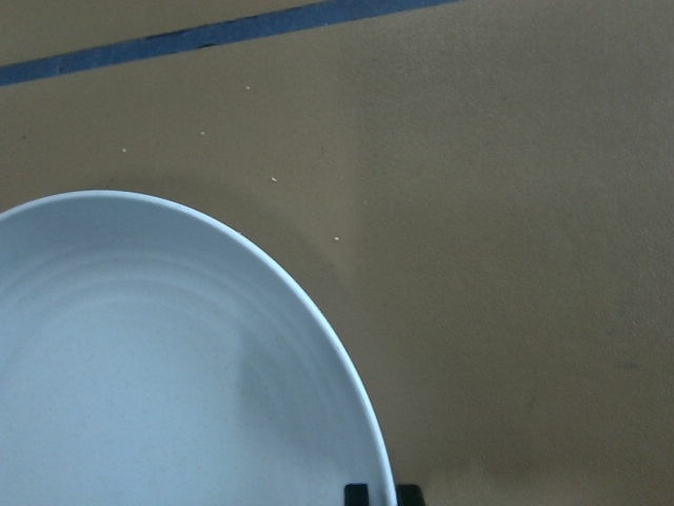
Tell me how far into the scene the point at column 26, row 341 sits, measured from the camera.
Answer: 20.6 centimeters
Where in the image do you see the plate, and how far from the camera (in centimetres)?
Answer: column 158, row 368, 19.3 centimeters
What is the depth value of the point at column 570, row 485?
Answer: 15.6 centimeters
